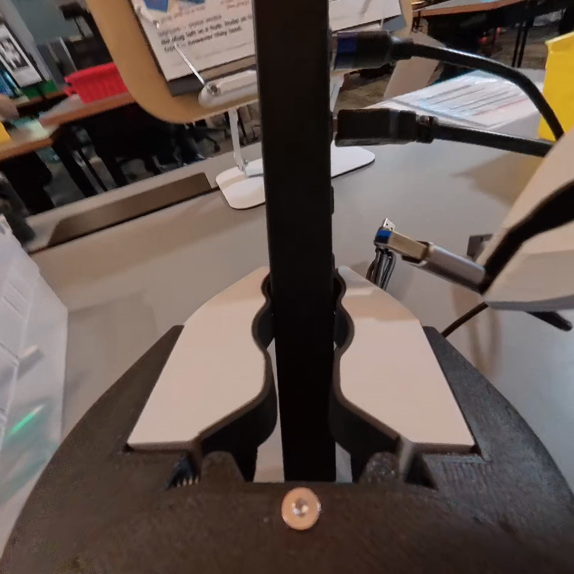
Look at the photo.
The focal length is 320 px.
the point at <256, 53> z distance from camera - 9.0 centimetres
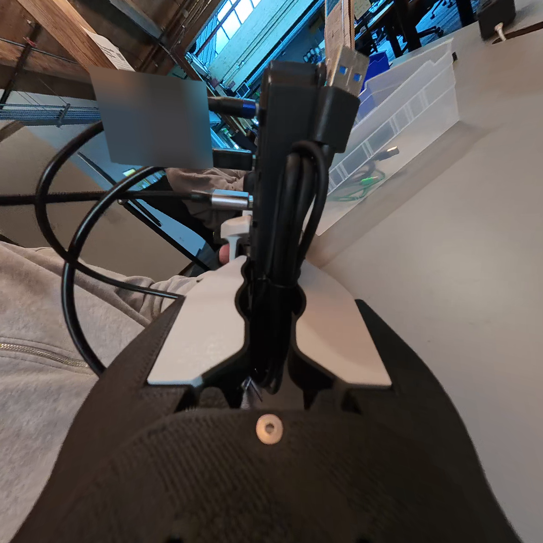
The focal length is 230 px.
the loose USB-A connector at <348, 70> z distance from camera - 7.7 centimetres
